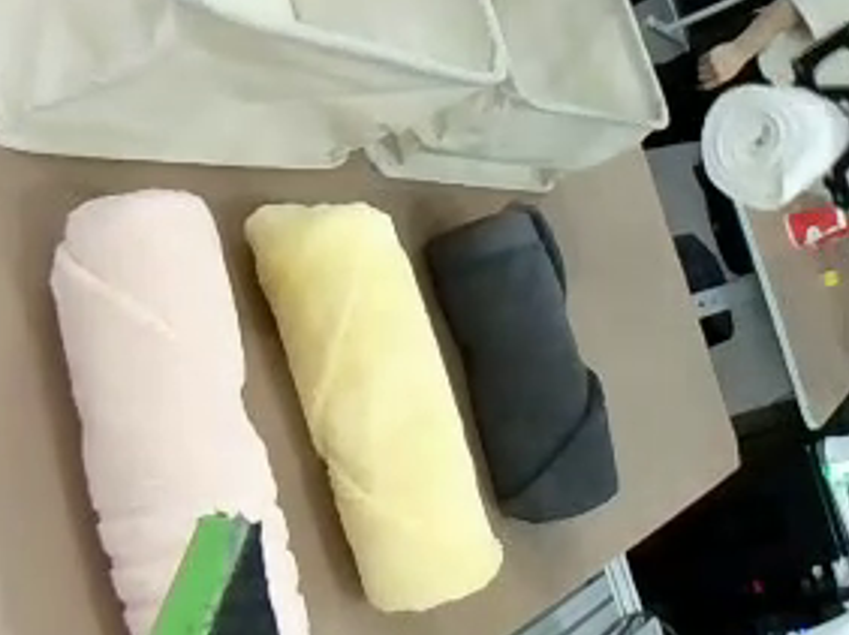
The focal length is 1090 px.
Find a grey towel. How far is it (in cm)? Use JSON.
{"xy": [495, 266], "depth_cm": 70.8}
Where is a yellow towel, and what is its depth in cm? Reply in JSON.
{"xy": [335, 272], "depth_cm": 54.9}
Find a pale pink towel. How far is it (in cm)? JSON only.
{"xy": [149, 320], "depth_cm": 41.6}
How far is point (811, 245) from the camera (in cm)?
232.8
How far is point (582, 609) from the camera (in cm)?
106.1
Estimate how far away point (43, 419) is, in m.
0.42
